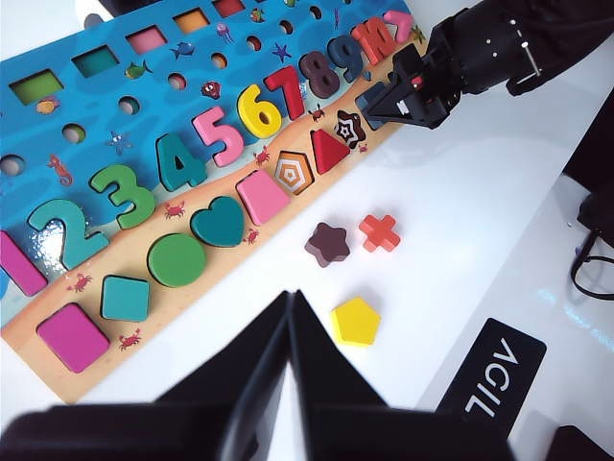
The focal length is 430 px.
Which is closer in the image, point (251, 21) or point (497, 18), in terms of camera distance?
point (497, 18)

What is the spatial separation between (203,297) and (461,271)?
241 millimetres

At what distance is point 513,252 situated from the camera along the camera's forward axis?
0.500m

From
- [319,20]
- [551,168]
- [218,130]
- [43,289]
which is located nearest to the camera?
[43,289]

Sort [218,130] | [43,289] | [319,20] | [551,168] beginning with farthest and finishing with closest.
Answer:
[551,168], [319,20], [218,130], [43,289]

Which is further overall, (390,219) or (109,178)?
(390,219)

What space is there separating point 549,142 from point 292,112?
1.170ft

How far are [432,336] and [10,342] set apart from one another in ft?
1.007

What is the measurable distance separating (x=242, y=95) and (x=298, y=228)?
0.120 metres

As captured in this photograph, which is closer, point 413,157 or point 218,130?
point 218,130

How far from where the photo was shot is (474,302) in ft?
1.329

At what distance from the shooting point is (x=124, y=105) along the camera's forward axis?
1.037 ft

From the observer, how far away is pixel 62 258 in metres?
0.282

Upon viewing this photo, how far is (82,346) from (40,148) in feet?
0.428

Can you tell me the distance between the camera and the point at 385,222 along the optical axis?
39.7cm

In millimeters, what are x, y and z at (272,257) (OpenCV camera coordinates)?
(-35, 21, 357)

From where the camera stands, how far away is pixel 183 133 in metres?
0.334

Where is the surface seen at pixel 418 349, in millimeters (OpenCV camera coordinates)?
(87, 98, 365)

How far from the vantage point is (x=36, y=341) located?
0.271 m

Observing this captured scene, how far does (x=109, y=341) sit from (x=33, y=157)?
12.9cm

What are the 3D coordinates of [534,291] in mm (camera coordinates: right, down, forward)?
(243, 66, 484)

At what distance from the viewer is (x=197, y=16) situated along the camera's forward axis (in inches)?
14.17

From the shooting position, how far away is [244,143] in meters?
0.359
